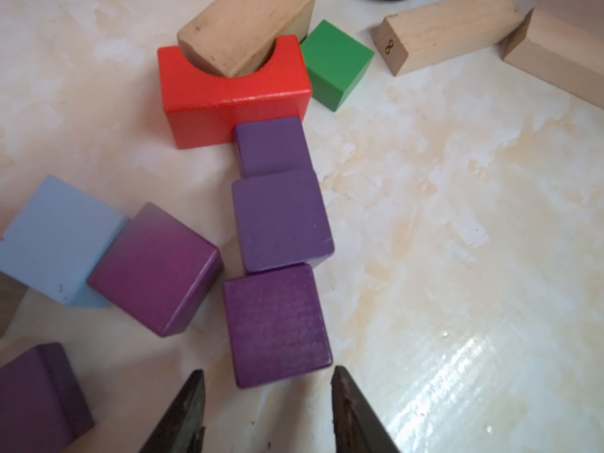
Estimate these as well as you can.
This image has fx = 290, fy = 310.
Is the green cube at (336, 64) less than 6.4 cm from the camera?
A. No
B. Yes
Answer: A
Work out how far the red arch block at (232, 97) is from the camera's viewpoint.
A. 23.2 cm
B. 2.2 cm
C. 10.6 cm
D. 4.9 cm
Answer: C
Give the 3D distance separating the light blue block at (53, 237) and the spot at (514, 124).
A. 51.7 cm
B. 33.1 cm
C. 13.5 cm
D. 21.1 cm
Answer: D
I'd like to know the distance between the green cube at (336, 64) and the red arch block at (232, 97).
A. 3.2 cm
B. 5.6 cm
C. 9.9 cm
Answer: B
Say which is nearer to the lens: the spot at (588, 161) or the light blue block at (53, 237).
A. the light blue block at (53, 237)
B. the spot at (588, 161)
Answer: A
